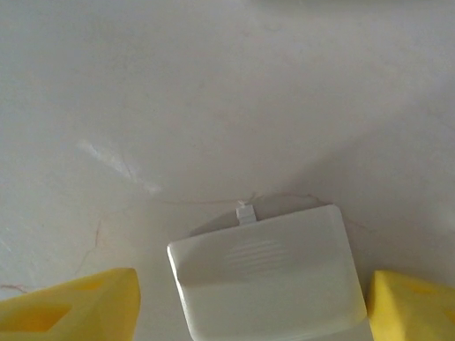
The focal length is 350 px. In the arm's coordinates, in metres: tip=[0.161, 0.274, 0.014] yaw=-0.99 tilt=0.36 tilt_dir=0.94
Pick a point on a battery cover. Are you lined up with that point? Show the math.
Battery cover: at (268, 286)
Going straight down, the gripper lands at: (253, 286)
Offset right in the picture ≈ 0.004 m
Offset up in the picture ≈ 0.000 m
Picture right, in the arm's axes = (cos(yaw), sin(yaw)) = (cos(-0.99), sin(-0.99)) = (0.549, -0.836)
Picture up, in the arm's axes = (-sin(yaw), cos(yaw)) = (0.836, 0.549)
Move = offset right × picture right + offset up × picture up = 0.004 × (0.549, -0.836) + 0.000 × (0.836, 0.549) = (0.002, -0.003) m
Target = tip + move = (0.161, 0.274) + (0.002, -0.003) = (0.163, 0.271) m
Length of the move = √(0.002² + (-0.003)²) = 0.004 m
Lined up (within 0.02 m)? 0.004 < 0.02, so yes
